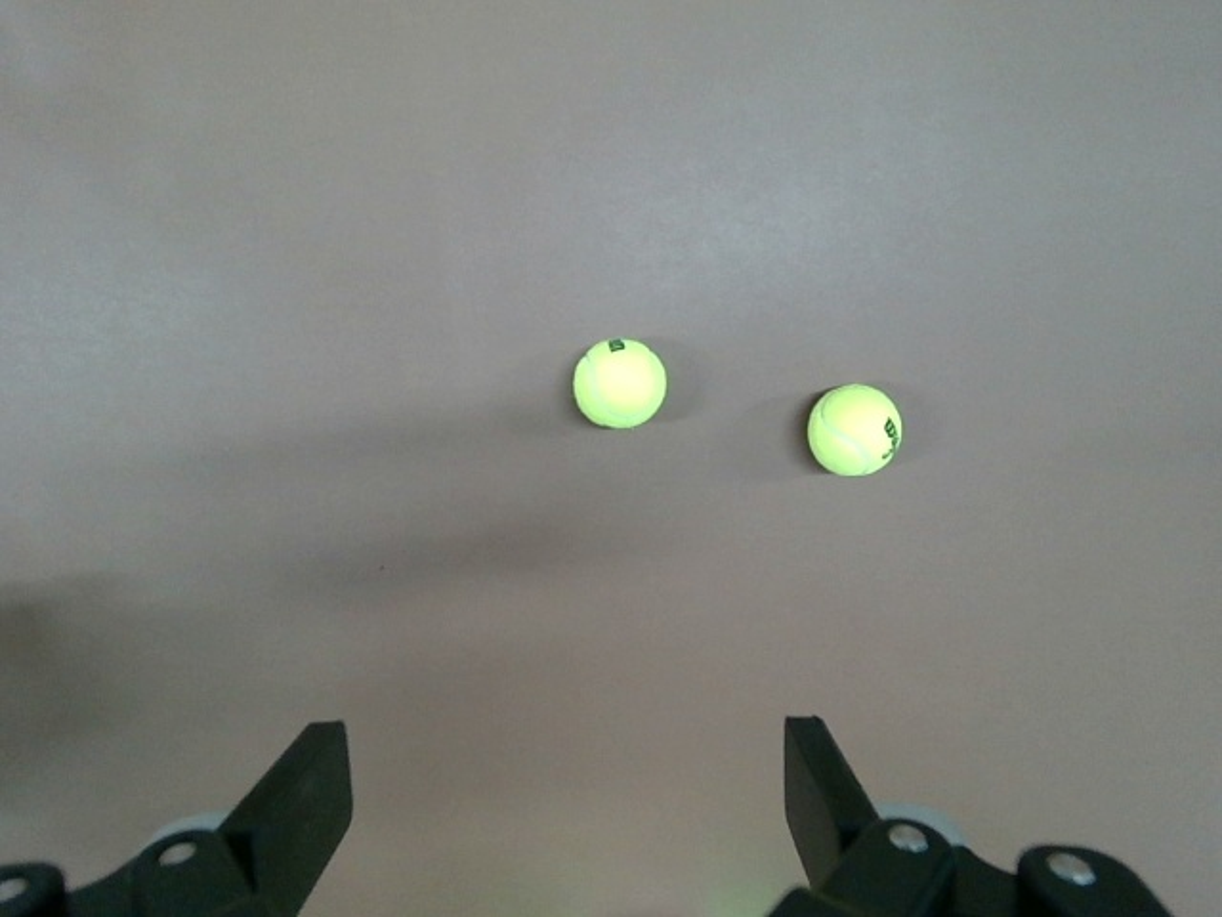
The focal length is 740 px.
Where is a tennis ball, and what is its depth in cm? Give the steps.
Pixel: (621, 373)
Endpoints: (573, 383), (665, 383)
Size in the image = 665 - 573 = 92 px
True size ≈ 6.6 cm
Depth = focal length × true size / size in the image = 740 × 6.6 / 92 = 53.1 cm
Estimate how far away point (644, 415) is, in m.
0.538
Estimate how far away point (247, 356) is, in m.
0.581
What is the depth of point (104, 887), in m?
0.106
